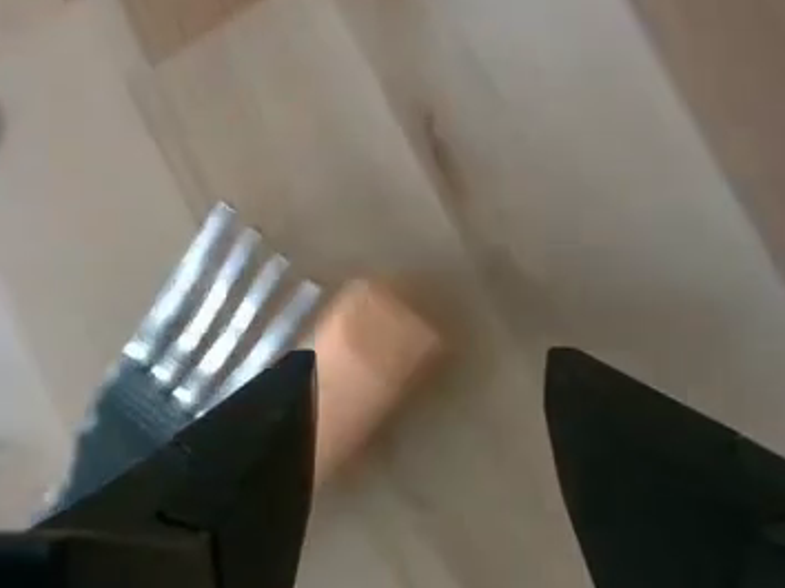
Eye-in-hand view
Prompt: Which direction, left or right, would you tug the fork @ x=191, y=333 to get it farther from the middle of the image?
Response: left

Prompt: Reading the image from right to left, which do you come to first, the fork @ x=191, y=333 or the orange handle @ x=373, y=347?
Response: the orange handle

